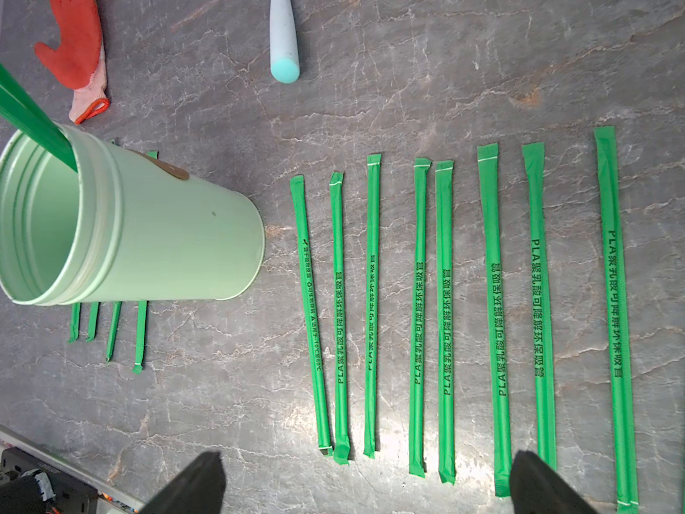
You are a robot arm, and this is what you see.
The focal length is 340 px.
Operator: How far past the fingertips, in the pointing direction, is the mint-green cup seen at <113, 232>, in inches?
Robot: About 5.0 in.
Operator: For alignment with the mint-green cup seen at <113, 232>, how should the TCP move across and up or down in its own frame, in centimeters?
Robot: Left 15.1 cm and up 2.4 cm.
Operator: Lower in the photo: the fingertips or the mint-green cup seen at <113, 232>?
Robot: The fingertips.
